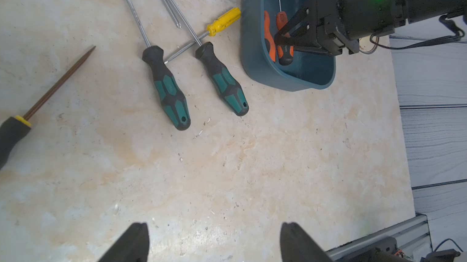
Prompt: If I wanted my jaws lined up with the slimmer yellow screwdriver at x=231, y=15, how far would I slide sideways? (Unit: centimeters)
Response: Roughly 3.6 centimeters to the right for the slimmer yellow screwdriver at x=231, y=15.

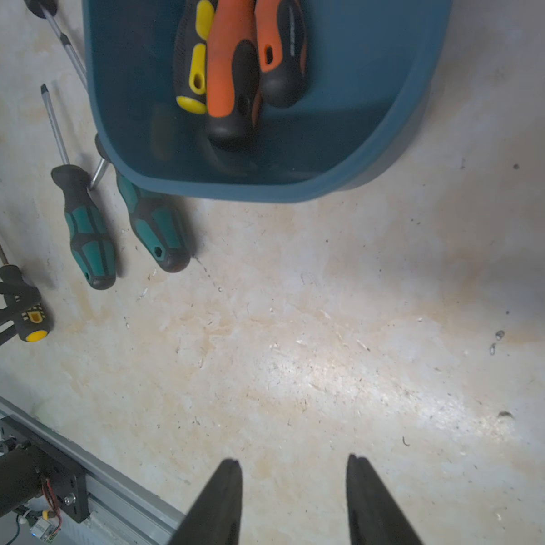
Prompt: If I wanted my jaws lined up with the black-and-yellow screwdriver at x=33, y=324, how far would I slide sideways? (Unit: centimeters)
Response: Roughly 28.8 centimeters to the left for the black-and-yellow screwdriver at x=33, y=324.

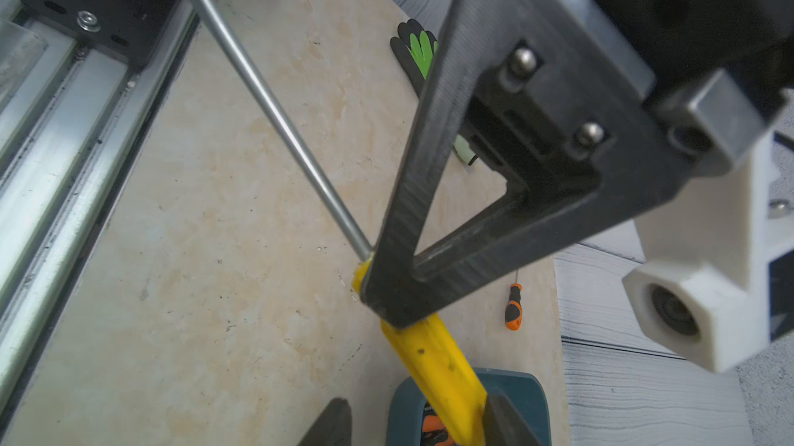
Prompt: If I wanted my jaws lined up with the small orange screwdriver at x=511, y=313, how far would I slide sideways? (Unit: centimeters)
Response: Roughly 14.6 centimeters to the right for the small orange screwdriver at x=511, y=313.

